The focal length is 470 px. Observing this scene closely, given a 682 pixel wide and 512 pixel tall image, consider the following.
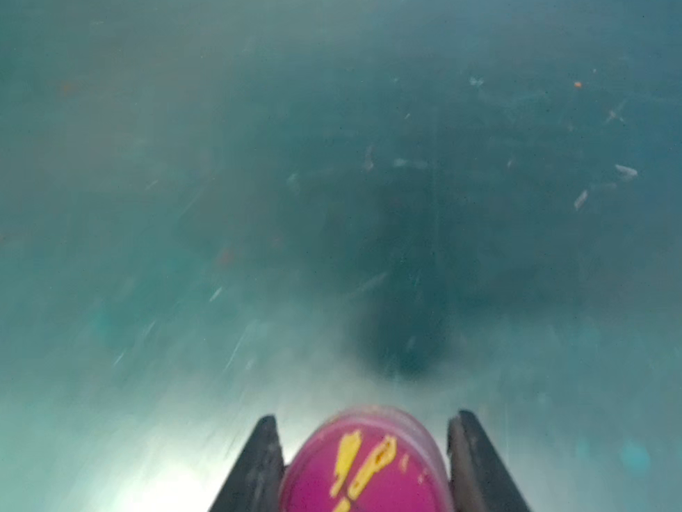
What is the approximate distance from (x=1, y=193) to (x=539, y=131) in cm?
17.9

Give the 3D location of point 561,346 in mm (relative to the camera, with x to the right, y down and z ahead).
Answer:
(66, 24, 143)

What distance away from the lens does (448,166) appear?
14.2 cm

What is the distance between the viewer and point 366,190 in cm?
14.7

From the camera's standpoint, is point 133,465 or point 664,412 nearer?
point 664,412

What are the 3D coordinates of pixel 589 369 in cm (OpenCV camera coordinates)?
(7.4, 3.0, 14.3)

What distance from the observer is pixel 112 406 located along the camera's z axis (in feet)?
0.537

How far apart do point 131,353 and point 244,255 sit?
4.8 centimetres

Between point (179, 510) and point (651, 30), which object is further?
point (179, 510)

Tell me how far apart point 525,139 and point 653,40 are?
0.154ft

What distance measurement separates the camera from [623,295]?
139 mm

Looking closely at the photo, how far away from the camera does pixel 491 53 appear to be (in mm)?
138

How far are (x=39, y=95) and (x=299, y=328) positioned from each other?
116mm

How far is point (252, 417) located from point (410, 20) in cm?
12.7

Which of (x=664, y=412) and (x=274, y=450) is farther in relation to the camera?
(x=664, y=412)

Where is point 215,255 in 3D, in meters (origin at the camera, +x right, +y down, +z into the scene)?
(-0.040, -0.001, 0.155)

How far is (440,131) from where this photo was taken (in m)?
0.142

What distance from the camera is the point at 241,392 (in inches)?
6.20

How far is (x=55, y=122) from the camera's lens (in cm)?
15.8

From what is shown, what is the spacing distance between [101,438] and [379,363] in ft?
0.309

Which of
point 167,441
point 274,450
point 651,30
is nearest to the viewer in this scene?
point 274,450

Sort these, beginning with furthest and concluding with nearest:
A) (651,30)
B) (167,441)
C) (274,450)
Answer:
1. (167,441)
2. (651,30)
3. (274,450)

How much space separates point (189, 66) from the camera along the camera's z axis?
0.495 feet
